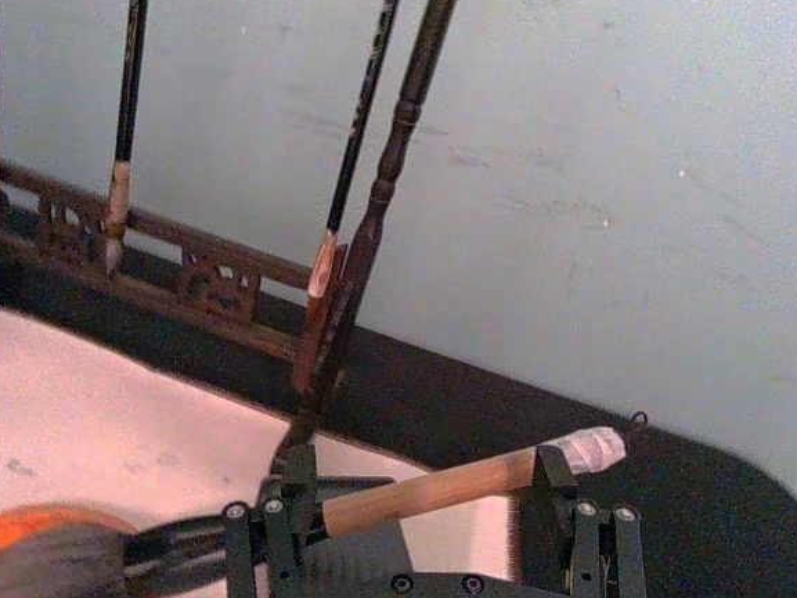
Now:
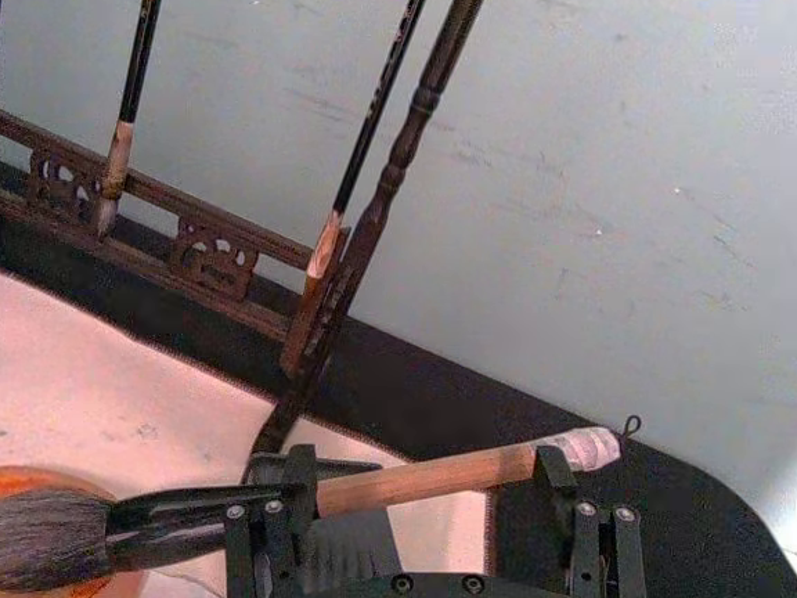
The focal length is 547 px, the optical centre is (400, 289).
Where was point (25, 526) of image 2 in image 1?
[47, 563]
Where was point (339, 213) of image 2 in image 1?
[334, 231]
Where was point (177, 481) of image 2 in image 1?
[198, 506]
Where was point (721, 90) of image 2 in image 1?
[716, 68]
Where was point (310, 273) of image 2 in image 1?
[311, 292]
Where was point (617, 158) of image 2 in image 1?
[616, 147]
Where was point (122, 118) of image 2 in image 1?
[118, 158]
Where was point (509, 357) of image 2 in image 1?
[526, 356]
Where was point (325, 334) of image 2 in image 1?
[333, 350]
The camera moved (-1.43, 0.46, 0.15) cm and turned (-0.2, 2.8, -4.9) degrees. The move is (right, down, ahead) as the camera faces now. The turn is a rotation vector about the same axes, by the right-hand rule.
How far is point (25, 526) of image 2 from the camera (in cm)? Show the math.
Same point in image 1: (47, 563)
Lens distortion: small
Corrected for the turn = (47, 563) rotated by (0.2, -2.8, 4.9) degrees = (-15, 537)
Disparity in x = -15 - 25 = -40 px
Pixels from centre = -15 - 400 = -415 px
Depth = (focal length * move right - pixels from centre * move ahead) / disparity = (547 * (-1.43) - (-415) * 0.15) / (-40) = (-782.21 - (-62.25)) / (-40) = -719.96 / (-40) = 18.0 cm
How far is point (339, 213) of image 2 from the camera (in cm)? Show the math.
Same point in image 1: (334, 231)
Lens distortion: small
Corrected for the turn = (334, 231) rotated by (0.2, -2.8, 4.9) degrees = (312, 222)
Disparity in x = 312 - 339 = -27 px
Pixels from centre = 312 - 400 = -88 px
Depth = (focal length * move right - pixels from centre * move ahead) / disparity = (547 * (-1.43) - (-88) * 0.15) / (-27) = (-782.21 - (-13.2)) / (-27) = -769.01 / (-27) = 28.5 cm
